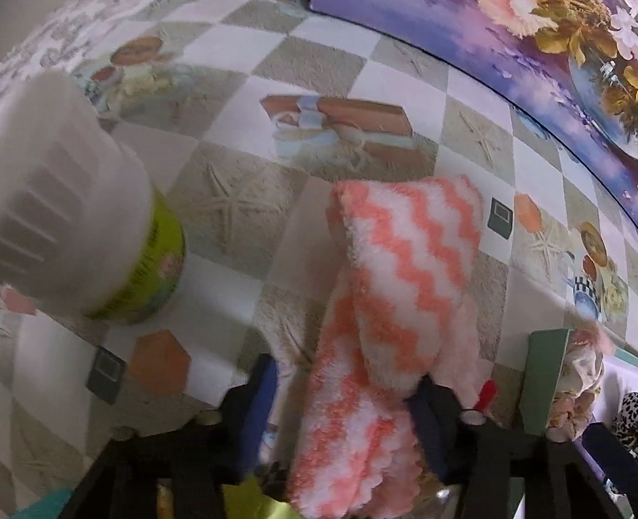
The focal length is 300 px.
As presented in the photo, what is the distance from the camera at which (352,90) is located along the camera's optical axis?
0.178 m

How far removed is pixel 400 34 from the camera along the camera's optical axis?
0.202m

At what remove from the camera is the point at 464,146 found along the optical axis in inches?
7.08

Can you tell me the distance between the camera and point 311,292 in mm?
137

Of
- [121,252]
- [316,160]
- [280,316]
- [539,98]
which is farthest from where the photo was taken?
[539,98]

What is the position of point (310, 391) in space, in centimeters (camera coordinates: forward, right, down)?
(10.7, -0.4, 5.1)

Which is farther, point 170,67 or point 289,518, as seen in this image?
point 170,67

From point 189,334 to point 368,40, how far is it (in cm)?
25.3

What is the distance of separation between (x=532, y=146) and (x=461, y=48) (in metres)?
0.107

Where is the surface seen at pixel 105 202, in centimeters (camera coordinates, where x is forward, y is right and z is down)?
(5.7, -5.1, -1.5)

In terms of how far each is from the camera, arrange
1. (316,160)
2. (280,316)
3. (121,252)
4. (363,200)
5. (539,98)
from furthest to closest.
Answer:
(539,98) → (316,160) → (280,316) → (363,200) → (121,252)

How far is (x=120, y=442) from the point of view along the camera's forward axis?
60mm

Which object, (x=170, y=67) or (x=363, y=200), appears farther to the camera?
(x=170, y=67)

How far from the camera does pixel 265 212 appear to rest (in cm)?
14.5

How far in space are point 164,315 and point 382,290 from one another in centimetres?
9.9

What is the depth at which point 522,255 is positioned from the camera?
0.539ft

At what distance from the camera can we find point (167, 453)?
5.9 cm

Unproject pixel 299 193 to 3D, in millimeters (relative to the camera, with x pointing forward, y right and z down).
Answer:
(150, -10, -34)

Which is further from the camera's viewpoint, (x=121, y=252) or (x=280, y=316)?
(x=280, y=316)

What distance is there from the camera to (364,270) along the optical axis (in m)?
0.090

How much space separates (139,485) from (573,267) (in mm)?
284

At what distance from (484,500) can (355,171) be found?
15.5 centimetres

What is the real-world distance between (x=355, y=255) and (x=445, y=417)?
55 millimetres
